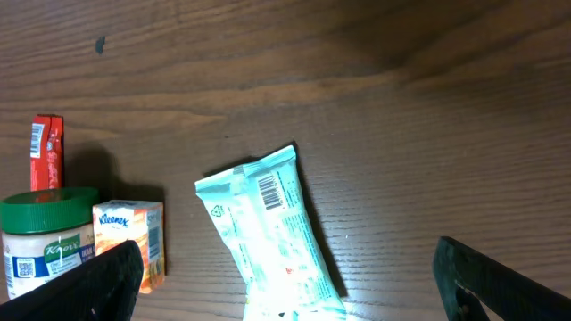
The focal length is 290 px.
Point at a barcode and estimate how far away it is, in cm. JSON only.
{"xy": [266, 183], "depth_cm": 21.5}
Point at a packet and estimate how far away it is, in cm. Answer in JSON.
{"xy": [46, 148], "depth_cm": 27.2}
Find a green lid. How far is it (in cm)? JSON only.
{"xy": [48, 210], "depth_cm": 22.3}
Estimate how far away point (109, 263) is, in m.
0.077
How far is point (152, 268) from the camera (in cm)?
24.4
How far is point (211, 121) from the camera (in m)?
0.238
